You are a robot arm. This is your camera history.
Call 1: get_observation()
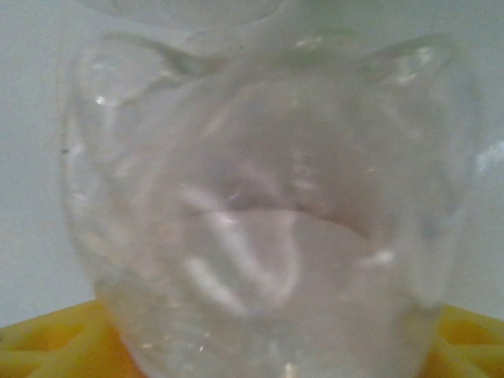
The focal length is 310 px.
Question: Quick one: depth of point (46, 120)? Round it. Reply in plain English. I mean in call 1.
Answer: It's about 9 cm away.

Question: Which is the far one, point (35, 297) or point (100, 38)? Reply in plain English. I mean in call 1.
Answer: Point (35, 297), by depth.

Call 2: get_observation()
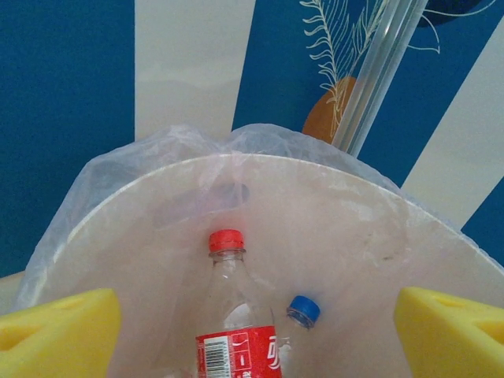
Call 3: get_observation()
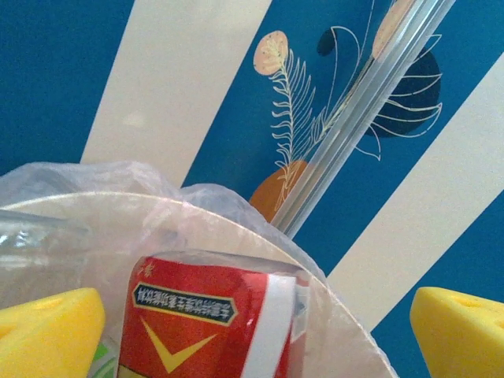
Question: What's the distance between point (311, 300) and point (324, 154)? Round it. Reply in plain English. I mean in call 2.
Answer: My estimate is 16 cm.

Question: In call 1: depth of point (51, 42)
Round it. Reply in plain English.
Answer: It's 8 cm away.

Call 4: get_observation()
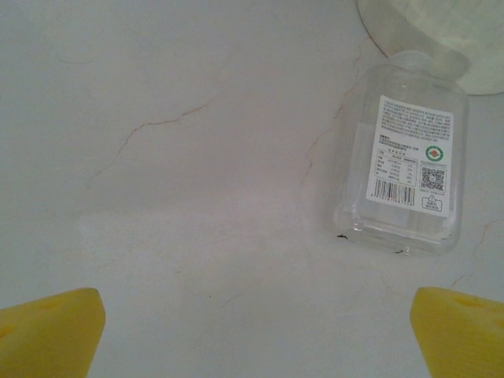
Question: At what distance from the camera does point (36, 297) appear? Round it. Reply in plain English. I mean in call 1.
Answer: The camera is 12 cm from point (36, 297).

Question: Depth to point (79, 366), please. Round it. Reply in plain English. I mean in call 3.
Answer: Somewhere near 8 cm.

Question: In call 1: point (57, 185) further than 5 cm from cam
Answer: Yes.

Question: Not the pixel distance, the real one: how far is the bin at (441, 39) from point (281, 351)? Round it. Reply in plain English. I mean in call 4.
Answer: ~28 cm

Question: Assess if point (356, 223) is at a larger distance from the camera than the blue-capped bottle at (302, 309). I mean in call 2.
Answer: No.

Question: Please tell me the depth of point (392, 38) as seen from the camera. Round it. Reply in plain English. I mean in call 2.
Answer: It's roughly 47 cm from the lens.

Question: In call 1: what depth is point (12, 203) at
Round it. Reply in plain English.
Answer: It's roughly 11 cm from the lens.

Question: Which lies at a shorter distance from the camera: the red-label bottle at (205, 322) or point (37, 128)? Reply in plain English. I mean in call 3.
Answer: The red-label bottle at (205, 322), by the look of it.

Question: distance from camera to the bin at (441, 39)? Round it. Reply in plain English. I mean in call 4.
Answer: Looks like 25 cm.

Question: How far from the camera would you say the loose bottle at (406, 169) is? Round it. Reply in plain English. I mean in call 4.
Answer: The depth is 22 cm.

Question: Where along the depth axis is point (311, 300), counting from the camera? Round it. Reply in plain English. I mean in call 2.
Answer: Around 32 cm.

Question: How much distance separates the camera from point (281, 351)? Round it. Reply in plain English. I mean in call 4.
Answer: Point (281, 351) sits about 23 cm away.

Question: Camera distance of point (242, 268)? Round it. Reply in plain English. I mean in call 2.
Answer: Roughly 27 cm.

